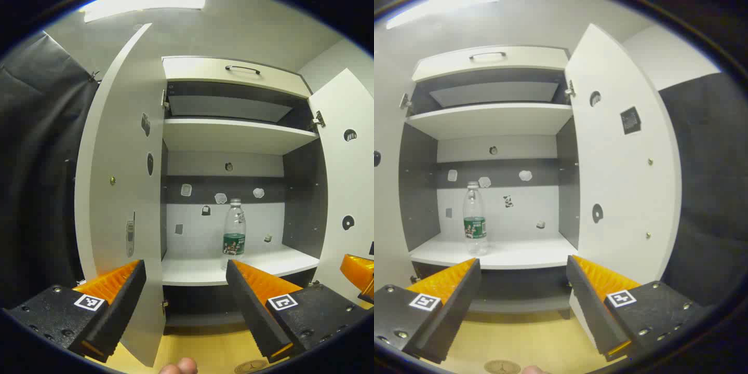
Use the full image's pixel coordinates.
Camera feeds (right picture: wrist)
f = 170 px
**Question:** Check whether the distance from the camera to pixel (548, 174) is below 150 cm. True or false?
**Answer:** true

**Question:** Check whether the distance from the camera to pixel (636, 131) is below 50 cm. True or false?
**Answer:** true

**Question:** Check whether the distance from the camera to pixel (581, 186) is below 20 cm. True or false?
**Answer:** false

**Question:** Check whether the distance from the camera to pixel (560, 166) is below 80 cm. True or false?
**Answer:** true

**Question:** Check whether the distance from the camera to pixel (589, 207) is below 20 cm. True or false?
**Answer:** false

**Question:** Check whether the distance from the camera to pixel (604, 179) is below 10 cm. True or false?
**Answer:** false

